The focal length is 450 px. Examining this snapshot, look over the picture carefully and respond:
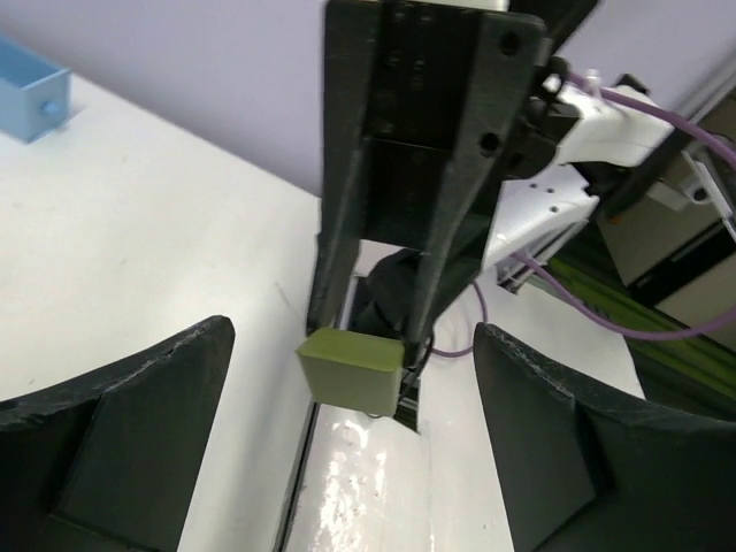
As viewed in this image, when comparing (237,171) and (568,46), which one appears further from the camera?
(237,171)

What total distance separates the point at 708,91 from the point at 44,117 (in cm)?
84.9

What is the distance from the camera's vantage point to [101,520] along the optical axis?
80 mm

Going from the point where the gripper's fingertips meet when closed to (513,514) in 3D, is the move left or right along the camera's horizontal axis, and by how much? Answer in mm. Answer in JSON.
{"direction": "right", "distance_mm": 41}

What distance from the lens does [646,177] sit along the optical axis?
0.462 m

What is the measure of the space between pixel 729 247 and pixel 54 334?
365.1 cm

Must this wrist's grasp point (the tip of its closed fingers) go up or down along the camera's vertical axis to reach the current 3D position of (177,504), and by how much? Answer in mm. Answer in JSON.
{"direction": "down", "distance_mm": 39}

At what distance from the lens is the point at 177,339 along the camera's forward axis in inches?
4.71

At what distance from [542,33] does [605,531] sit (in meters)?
0.144

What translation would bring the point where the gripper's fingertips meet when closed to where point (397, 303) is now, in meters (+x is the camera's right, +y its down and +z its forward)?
(0.038, 0.008, 0.345)

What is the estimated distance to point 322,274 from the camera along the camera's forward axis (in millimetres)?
158

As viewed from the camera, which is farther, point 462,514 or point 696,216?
point 696,216

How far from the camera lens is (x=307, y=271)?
625 millimetres

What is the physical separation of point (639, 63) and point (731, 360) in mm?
3824

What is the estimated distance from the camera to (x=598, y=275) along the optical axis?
321.6 centimetres

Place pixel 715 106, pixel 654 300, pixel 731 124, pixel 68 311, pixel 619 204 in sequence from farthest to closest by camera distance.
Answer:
pixel 654 300
pixel 731 124
pixel 715 106
pixel 619 204
pixel 68 311

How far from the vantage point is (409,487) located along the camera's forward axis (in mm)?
485

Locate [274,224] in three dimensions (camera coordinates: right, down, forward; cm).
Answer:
(-13.5, -8.0, 65.3)

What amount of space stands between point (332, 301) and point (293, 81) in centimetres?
58.3

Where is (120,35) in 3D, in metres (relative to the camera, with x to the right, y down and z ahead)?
(-0.357, -0.354, 0.644)

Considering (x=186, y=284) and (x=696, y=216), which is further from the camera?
(x=696, y=216)

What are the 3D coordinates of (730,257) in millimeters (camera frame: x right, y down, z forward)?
(2381, -153, 2932)

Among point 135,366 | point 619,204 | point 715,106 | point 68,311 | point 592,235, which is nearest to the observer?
point 135,366

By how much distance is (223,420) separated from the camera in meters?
0.439

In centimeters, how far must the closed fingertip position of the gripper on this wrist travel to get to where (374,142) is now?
7.2

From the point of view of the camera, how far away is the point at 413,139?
168 mm

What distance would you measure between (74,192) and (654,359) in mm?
3231
